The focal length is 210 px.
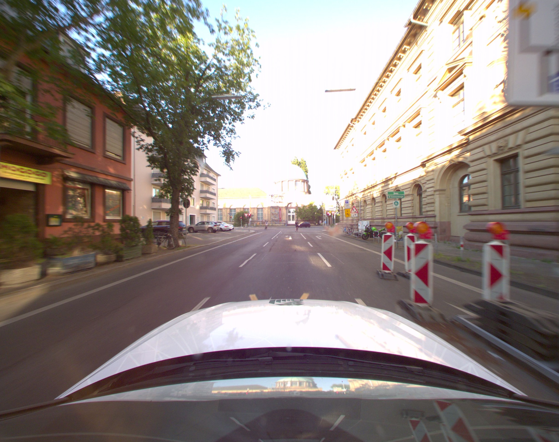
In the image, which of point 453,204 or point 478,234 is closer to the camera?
point 478,234

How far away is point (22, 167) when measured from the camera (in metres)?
8.03

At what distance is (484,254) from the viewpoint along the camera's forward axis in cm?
356

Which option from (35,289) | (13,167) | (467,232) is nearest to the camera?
(35,289)

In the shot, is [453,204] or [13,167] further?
[453,204]

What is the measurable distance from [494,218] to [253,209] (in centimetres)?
6764

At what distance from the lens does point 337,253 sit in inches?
396

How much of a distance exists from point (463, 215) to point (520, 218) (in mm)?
5061

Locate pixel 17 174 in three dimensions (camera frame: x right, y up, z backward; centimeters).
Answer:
(-981, 165, -771)

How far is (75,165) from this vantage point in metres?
9.91

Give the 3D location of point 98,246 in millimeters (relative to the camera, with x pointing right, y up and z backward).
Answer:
(-6627, -952, -7490)

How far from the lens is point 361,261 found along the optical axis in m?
8.05

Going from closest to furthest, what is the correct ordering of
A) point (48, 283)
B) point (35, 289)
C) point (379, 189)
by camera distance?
1. point (35, 289)
2. point (48, 283)
3. point (379, 189)

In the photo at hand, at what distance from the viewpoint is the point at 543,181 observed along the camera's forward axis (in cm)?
723

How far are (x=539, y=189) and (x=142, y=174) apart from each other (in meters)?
27.5

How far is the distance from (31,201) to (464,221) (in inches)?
857

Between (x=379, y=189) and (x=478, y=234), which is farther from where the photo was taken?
(x=379, y=189)

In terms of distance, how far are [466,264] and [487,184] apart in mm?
4785

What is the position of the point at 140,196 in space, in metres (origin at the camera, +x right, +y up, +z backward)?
(-14.37, 2.27, -21.08)

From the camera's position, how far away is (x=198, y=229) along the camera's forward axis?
28.6 m

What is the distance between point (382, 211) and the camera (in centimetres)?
2346

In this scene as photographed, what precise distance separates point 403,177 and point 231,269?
17984 millimetres

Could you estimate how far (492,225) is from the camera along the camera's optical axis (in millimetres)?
8963
